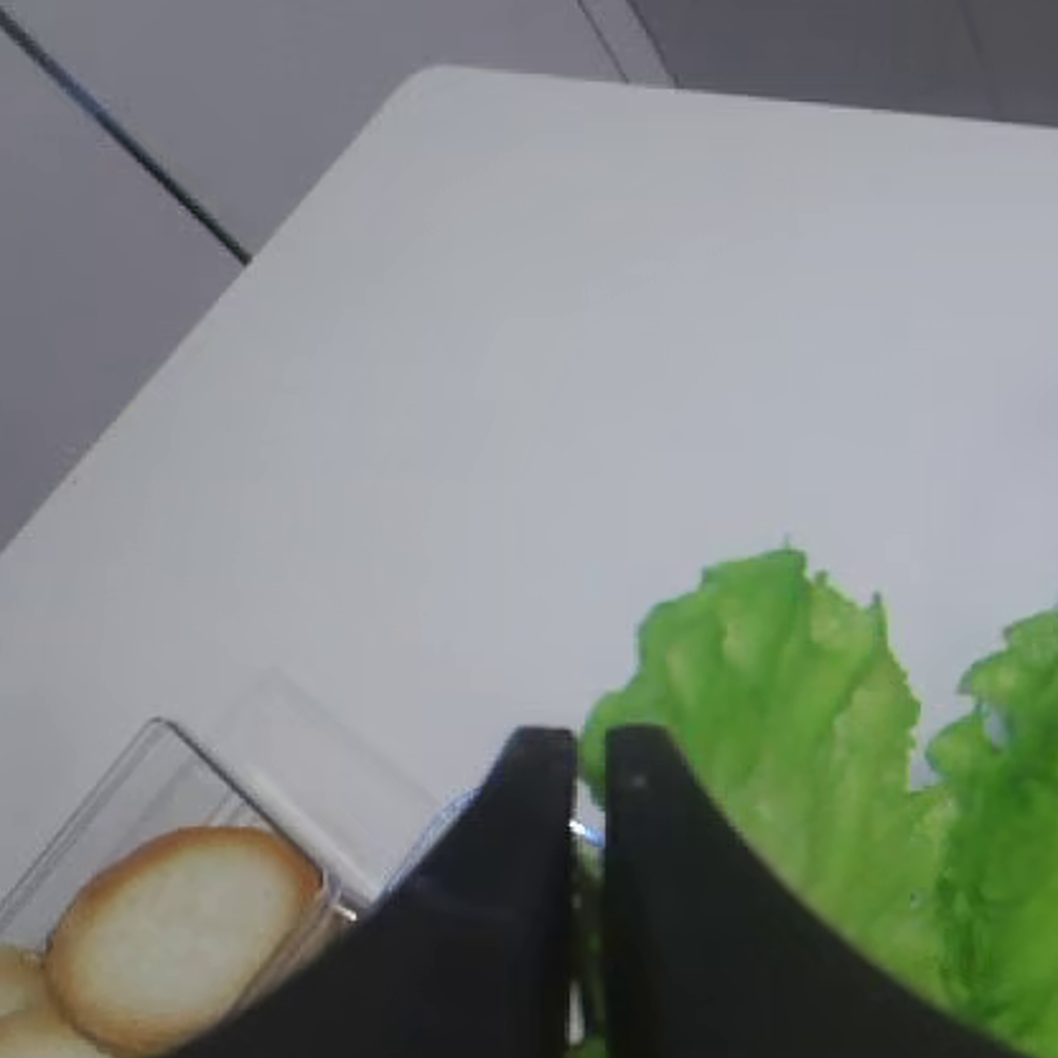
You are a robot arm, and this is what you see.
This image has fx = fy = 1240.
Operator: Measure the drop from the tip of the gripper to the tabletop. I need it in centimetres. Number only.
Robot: 24.4
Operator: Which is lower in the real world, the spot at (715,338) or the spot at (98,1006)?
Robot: spot at (715,338)
